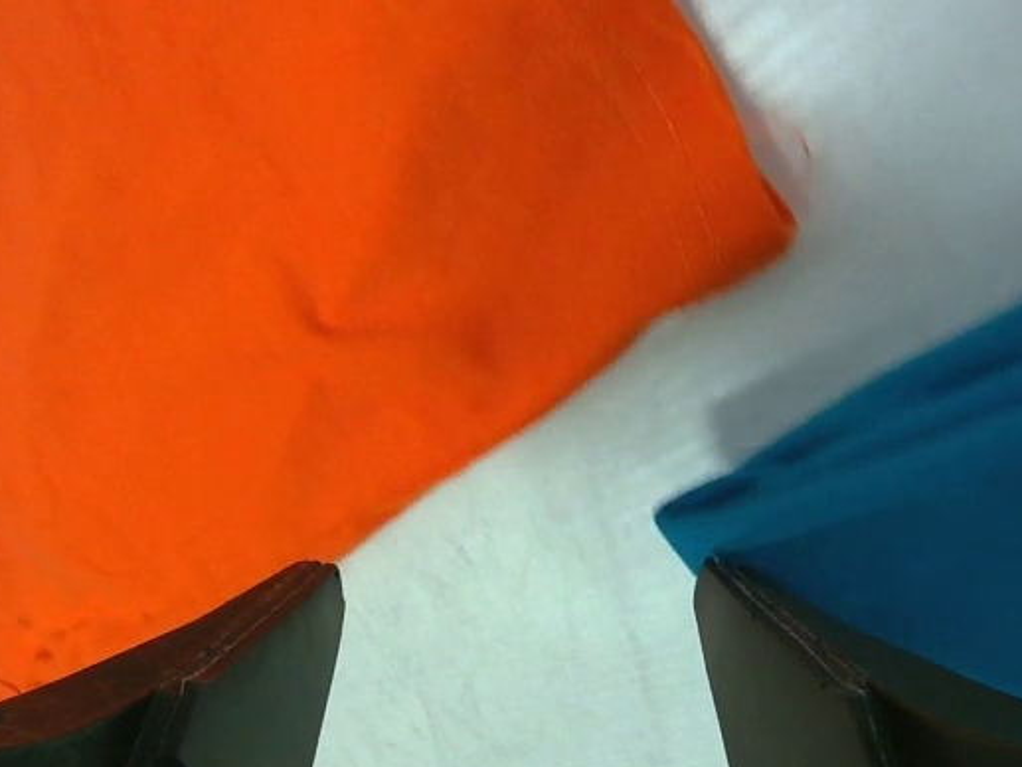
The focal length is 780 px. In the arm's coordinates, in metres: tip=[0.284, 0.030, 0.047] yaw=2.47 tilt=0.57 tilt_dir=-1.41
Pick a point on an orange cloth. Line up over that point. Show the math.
Orange cloth: at (240, 265)
Going straight down, the gripper lands at: (590, 467)
Error right in the picture: about -0.098 m
Error up in the picture: about 0.038 m
Picture right, in the arm's axes = (cos(yaw), sin(yaw)) = (cos(2.47), sin(2.47)) = (-0.783, 0.622)
Picture up, in the arm's axes = (-sin(yaw), cos(yaw)) = (-0.622, -0.783)
Move = error right * picture right + error up * picture up = -0.098 * (-0.783, 0.622) + 0.038 * (-0.622, -0.783) = (0.053, -0.091) m
Target = tip + move = (0.284, 0.030) + (0.053, -0.091) = (0.337, -0.061) m
Distance to move = sqrt(0.053^2 + (-0.091)^2) = 0.105 m
Lined up to begin with (within 0.02 m)? 0.105 >= 0.02, so no
